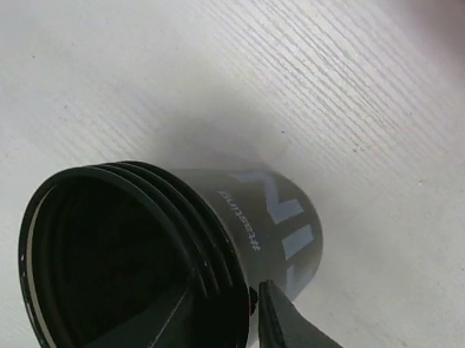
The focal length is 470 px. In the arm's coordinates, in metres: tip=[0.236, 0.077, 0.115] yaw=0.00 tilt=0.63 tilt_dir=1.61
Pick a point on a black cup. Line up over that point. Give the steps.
Black cup: at (115, 232)
Going straight down, the gripper lands at: (229, 286)
Gap right in the picture: about -0.048 m
Gap up in the picture: about 0.008 m
Picture right, in the arm's axes = (cos(yaw), sin(yaw)) = (cos(0.00), sin(0.00)) = (1.000, 0.000)
Picture up, in the arm's axes = (-sin(yaw), cos(yaw)) = (0.000, 1.000)
Move = gap right * picture right + gap up * picture up = -0.048 * (1.000, 0.000) + 0.008 * (0.000, 1.000) = (-0.048, 0.008) m
Target = tip + move = (0.236, 0.077) + (-0.048, 0.008) = (0.188, 0.085) m
Distance to move = sqrt((-0.048)^2 + 0.008^2) = 0.049 m
Lined up before moving (within 0.02 m)? 0.049 >= 0.02, so no
